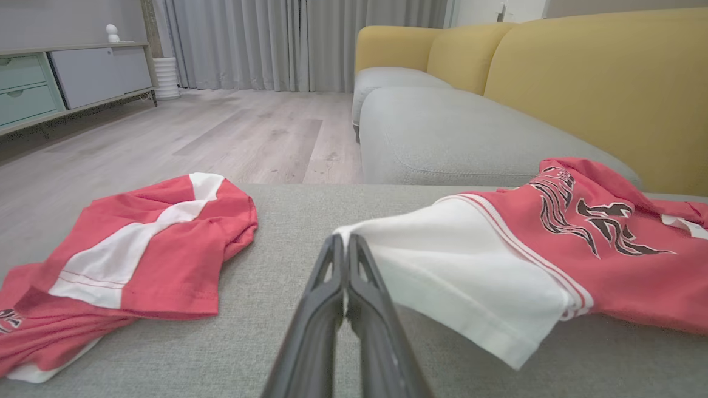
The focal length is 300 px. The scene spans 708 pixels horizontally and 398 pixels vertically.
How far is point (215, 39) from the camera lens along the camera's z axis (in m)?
3.27

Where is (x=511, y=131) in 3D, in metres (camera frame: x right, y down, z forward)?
(0.381, -0.162, 0.737)

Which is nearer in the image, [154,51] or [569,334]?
[569,334]

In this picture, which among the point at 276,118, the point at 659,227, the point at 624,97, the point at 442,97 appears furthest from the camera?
the point at 276,118

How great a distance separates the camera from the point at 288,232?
0.29 meters

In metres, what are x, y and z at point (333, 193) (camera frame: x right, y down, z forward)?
(-0.027, -0.006, 0.390)

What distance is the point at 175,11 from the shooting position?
10.257 ft

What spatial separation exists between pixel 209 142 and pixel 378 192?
5.371 ft

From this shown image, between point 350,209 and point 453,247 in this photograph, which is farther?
point 350,209

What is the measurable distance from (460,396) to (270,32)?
12.267ft

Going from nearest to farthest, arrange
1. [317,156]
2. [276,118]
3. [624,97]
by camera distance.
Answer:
[624,97] < [317,156] < [276,118]

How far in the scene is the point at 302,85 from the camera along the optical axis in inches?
137.56

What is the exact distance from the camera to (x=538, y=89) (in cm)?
111.0

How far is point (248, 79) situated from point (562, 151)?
3.49 m

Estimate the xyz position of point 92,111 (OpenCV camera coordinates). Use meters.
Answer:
(-2.052, -0.695, 2.249)

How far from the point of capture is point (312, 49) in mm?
3347

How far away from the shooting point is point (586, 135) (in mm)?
858

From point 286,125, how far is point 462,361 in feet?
6.96

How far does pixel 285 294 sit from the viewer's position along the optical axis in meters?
0.22

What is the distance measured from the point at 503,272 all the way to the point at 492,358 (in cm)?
7.6

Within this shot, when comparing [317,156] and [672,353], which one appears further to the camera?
[317,156]

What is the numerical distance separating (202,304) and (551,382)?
0.23m

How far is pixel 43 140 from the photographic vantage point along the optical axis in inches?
65.36
